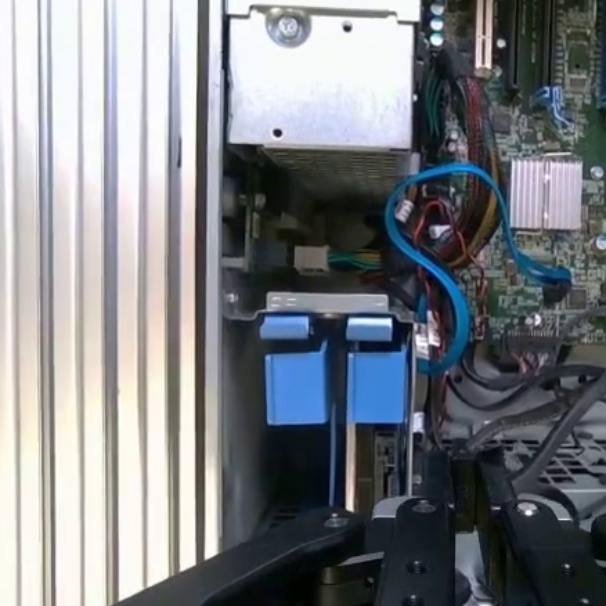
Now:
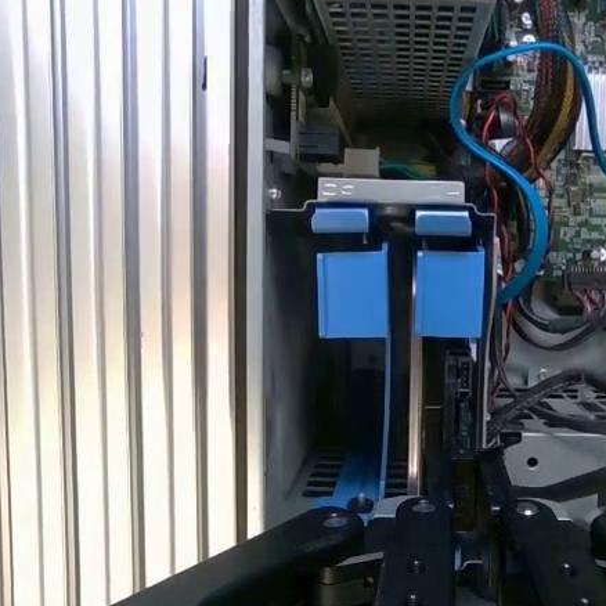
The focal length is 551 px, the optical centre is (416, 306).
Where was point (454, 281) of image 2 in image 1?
[380, 377]
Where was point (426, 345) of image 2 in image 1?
[358, 428]
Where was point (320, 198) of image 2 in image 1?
[268, 308]
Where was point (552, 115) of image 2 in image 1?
[478, 216]
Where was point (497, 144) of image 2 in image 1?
[437, 231]
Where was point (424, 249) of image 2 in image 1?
[354, 351]
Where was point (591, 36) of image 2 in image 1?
[524, 127]
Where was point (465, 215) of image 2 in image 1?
[388, 322]
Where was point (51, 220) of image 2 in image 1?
[36, 288]
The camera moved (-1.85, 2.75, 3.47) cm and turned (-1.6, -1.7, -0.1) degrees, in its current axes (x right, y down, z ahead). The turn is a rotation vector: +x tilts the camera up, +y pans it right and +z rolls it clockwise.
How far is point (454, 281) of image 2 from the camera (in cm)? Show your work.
Match in image 1: (380, 377)
Lens distortion: small
Without the rotation = (380, 377) rotated by (1.6, 1.7, 0.1) degrees = (396, 361)
Disparity in y = 361 − 281 = 80 px
Pixels from centre = 361 − 306 = 55 px
Depth = (focal length × move down − pixels from centre × move ahead) / disparity = (551 × 2.75 − 55 × 3.47) / 80 = (1515.25 − 190.85) / 80 = 1324.4 / 80 = 16.6 cm
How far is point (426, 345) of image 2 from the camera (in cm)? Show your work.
Match in image 1: (358, 428)
Lens distortion: small
Without the rotation = (358, 428) rotated by (1.6, 1.7, 0.1) degrees = (375, 412)
Disparity in y = 412 − 345 = 67 px
Pixels from centre = 412 − 306 = 106 px
Depth = (focal length × move down − pixels from centre × move ahead) / disparity = (551 × 2.75 − 106 × 3.47) / 67 = (1515.25 − 367.82) / 67 = 1147.43 / 67 = 17.1 cm
